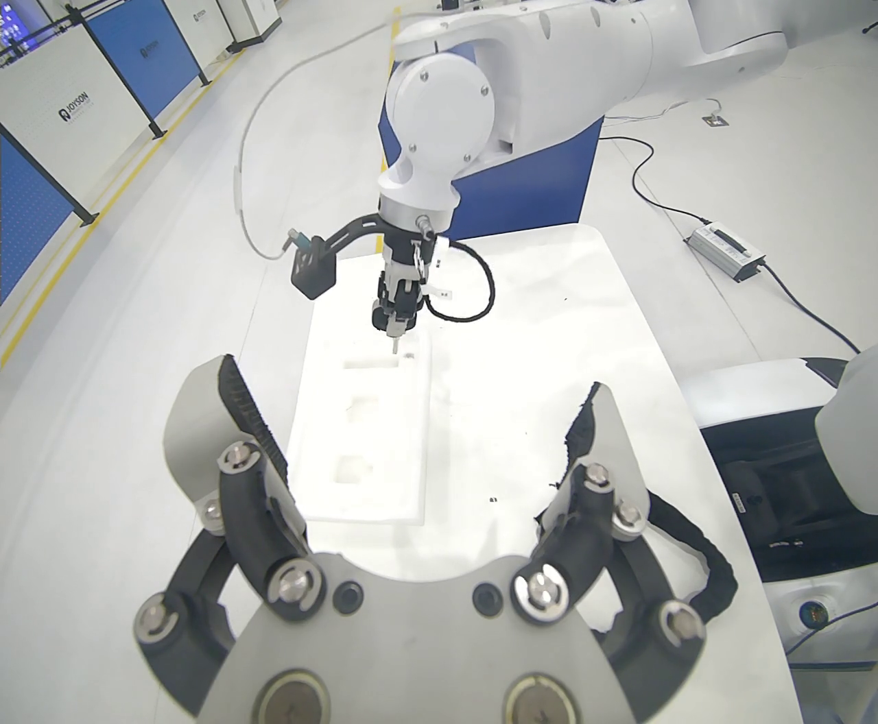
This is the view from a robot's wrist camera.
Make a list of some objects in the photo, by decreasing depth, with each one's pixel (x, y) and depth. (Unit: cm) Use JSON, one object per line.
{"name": "blue partition panel", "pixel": [141, 38], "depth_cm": 290.3}
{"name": "silver power adapter", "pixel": [714, 241], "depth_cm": 126.3}
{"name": "blue partition panel", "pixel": [548, 186], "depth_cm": 67.5}
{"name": "white foam tray", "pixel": [357, 450], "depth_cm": 46.9}

